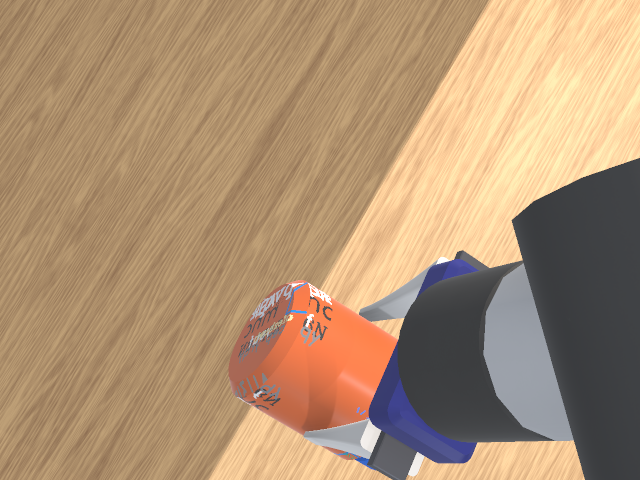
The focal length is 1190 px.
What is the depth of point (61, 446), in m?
1.847
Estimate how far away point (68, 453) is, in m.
1.844
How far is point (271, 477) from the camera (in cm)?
97.0
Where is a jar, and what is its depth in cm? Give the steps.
Location: (309, 361)
Edges: (278, 420), (344, 306)
Span in the image = √((344 - 278)² + (420 - 306)²) = 132 px
Physical span ≈ 6.9 cm
Depth = focal length · physical span / span in the image = 1190 · 6.9 / 132 = 62.2 cm
